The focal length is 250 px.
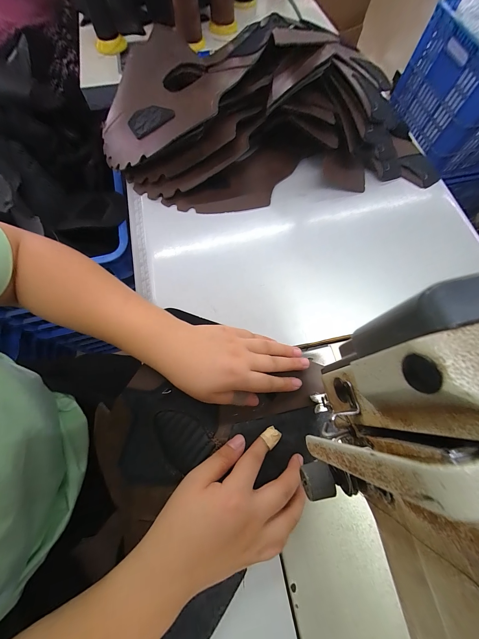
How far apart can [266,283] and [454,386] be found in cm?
45.8

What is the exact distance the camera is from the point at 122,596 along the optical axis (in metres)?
0.180

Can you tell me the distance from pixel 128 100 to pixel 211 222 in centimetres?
23.6

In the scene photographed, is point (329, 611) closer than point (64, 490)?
Yes

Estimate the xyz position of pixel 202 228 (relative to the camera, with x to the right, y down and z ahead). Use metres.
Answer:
(-0.060, -0.149, 0.401)

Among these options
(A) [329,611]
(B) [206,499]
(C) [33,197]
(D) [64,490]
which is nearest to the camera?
(B) [206,499]

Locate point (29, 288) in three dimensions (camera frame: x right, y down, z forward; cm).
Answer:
(-21.4, -3.2, 25.1)

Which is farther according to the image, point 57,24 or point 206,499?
point 57,24

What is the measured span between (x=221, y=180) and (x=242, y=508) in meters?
0.406

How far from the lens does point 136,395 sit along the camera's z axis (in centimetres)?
28.4

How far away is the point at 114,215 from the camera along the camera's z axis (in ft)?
1.750

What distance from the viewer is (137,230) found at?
373 millimetres

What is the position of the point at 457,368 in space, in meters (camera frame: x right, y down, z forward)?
(0.066, 0.015, 0.075)

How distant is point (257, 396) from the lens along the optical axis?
10.81 inches

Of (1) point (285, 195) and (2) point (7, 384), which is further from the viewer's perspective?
(1) point (285, 195)

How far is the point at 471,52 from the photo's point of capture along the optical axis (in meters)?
0.724

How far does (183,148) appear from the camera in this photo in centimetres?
35.6

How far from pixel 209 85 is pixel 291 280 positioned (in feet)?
1.119

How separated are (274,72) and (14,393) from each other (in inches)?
20.49

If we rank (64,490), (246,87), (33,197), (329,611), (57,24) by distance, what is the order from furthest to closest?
(57,24) → (33,197) → (246,87) → (64,490) → (329,611)

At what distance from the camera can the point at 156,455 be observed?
0.889 feet

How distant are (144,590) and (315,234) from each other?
1.558 ft

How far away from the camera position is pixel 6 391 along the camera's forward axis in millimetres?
240
